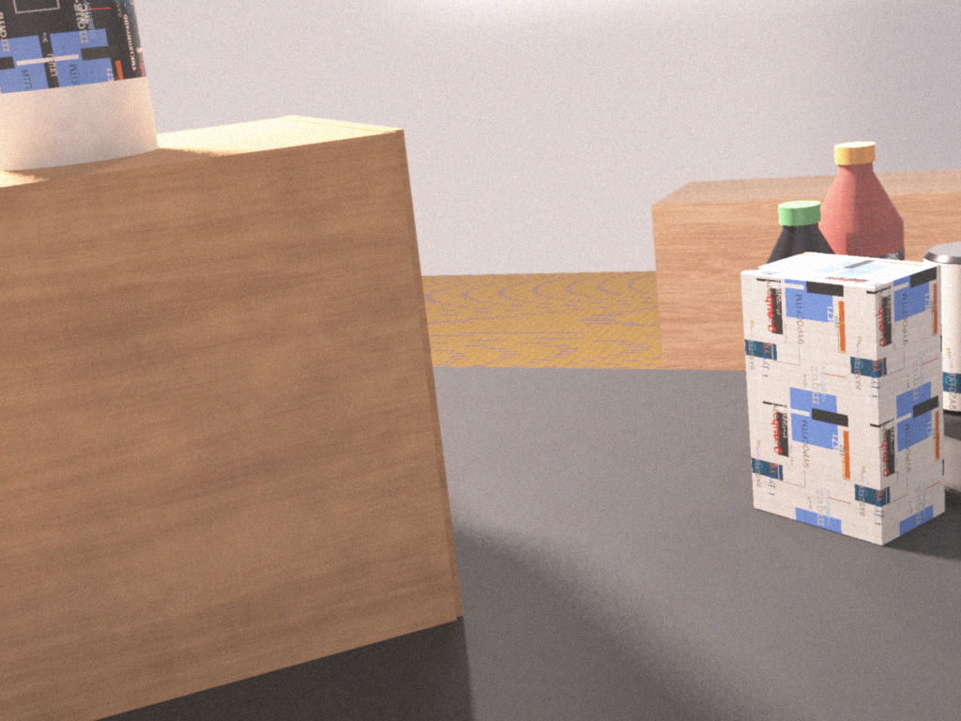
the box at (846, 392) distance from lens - 29.3 in
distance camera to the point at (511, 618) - 28.1 in
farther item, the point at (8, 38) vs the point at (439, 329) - the point at (439, 329)
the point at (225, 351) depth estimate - 25.2 in
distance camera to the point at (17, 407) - 24.0 in
